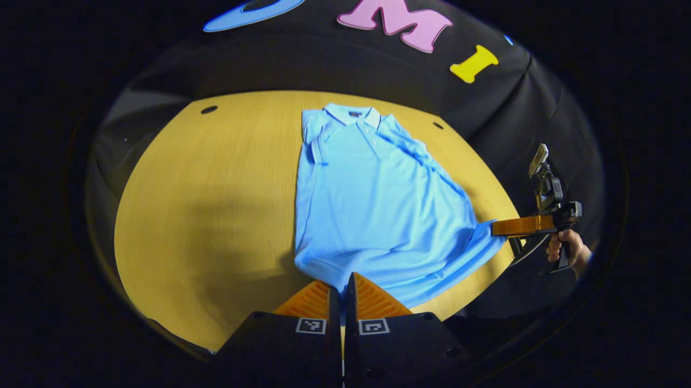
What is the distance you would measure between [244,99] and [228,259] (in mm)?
528

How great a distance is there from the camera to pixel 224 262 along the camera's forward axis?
0.503 ft

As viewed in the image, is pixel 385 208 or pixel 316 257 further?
pixel 385 208

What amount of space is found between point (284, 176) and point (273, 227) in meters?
0.096

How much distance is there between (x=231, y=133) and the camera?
0.292 meters

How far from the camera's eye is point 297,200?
23.2 cm

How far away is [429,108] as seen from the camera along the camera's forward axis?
2.117 feet

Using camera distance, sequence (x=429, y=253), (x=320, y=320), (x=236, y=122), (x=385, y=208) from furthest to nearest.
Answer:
(x=236, y=122) > (x=385, y=208) > (x=429, y=253) > (x=320, y=320)

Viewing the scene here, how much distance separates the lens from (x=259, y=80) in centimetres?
37.5

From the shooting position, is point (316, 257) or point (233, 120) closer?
point (316, 257)

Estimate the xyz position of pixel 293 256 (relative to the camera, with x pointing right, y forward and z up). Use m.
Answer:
(-0.065, 0.188, -0.079)

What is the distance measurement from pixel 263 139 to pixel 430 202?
0.349 meters

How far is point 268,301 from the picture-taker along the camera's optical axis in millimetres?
144

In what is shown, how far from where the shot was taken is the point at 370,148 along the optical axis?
36.1cm

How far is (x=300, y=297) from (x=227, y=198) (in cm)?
19.5

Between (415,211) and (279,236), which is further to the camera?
(415,211)

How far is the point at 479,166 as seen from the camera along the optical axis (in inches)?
20.23

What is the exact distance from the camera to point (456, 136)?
0.635 m

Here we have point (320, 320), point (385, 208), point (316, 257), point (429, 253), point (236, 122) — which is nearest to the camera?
point (320, 320)

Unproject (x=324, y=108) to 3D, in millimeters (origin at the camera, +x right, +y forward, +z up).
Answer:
(-68, 421, 279)

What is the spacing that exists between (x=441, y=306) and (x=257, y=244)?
27.6cm

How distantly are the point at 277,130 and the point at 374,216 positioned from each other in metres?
0.282

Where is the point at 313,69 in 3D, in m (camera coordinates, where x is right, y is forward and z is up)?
(-0.110, 0.388, 0.452)
